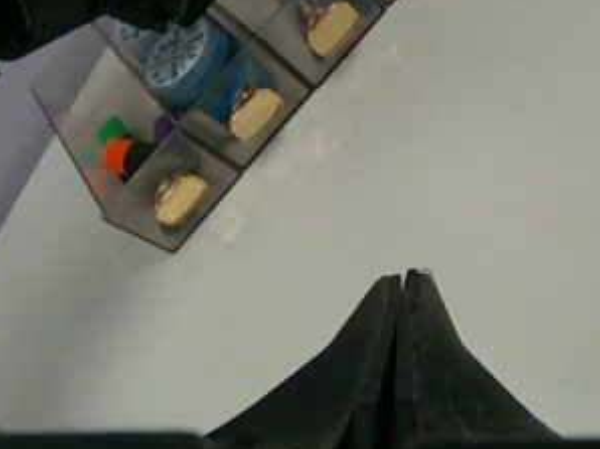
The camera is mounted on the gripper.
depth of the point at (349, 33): 560 mm
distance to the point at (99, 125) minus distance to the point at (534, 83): 274 mm
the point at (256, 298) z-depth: 523 mm
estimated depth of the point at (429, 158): 482 mm
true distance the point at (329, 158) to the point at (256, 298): 104 mm
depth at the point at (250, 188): 574 mm
